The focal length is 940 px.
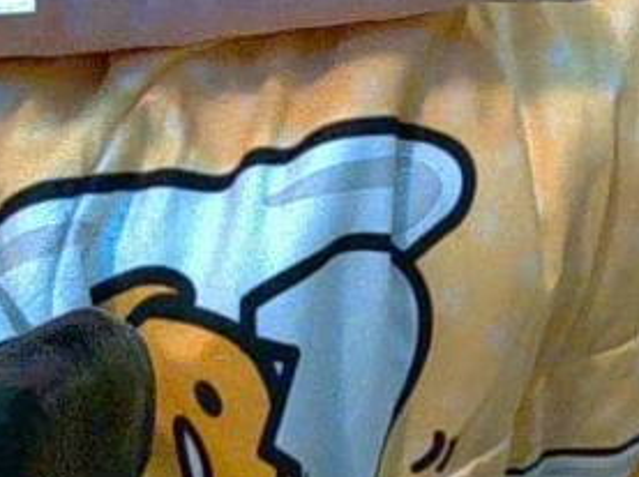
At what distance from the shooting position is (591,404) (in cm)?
43.5

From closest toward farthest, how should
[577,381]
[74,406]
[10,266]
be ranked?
[74,406] → [10,266] → [577,381]

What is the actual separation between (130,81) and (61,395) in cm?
24.2

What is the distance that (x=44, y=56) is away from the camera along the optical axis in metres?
0.305

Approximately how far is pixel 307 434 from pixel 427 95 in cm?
12.8

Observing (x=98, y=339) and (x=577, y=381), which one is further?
(x=577, y=381)

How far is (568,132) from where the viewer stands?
346 millimetres

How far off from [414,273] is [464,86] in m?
0.071

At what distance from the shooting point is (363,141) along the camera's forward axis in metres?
0.316

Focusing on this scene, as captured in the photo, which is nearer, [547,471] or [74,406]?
[74,406]

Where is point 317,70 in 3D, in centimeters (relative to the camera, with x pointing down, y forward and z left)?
(-5.8, 32.3, 0.1)

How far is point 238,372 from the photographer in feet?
0.986

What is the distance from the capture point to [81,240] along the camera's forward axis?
11.58 inches

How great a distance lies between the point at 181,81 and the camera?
315 mm

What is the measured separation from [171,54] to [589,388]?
246mm

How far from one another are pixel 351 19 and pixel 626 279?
0.169 metres

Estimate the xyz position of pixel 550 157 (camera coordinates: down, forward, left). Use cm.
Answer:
(-3.0, 34.4, -8.7)

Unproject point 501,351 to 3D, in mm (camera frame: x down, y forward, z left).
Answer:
(44, 353, -70)

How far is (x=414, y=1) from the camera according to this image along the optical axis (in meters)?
0.309

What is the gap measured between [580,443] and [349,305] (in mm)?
199

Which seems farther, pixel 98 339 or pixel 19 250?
pixel 19 250

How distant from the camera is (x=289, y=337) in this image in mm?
305

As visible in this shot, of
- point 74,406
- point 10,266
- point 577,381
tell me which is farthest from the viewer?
point 577,381
